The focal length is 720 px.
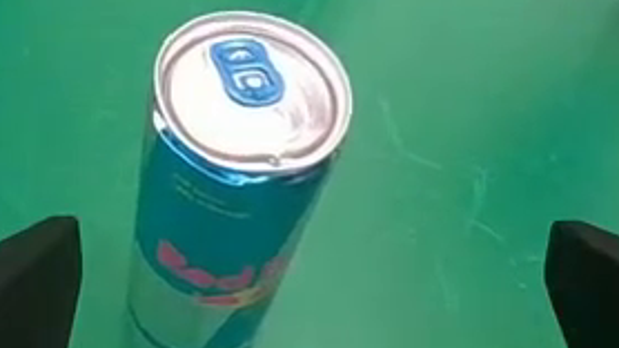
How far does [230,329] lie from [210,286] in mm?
33

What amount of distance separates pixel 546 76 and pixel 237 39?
0.274 metres

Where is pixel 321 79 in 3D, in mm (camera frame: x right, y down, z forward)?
(3, -25, 187)

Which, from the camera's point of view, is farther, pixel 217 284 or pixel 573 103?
pixel 573 103

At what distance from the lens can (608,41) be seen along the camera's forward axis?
1.465ft

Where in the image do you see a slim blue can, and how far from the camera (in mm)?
(239,177), 171 mm

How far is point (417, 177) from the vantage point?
13.85 inches

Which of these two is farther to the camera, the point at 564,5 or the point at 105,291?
the point at 564,5

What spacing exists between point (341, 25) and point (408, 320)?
0.173 metres

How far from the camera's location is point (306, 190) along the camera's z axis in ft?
0.597

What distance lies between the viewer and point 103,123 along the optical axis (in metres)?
0.326

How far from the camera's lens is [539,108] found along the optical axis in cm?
39.9

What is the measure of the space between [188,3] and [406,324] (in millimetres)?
203

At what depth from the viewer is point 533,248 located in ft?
1.126

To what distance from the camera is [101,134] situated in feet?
1.057

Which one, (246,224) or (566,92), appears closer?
(246,224)

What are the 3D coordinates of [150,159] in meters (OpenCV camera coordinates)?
(-0.042, -0.004, 0.186)

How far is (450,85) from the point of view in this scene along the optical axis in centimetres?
39.3
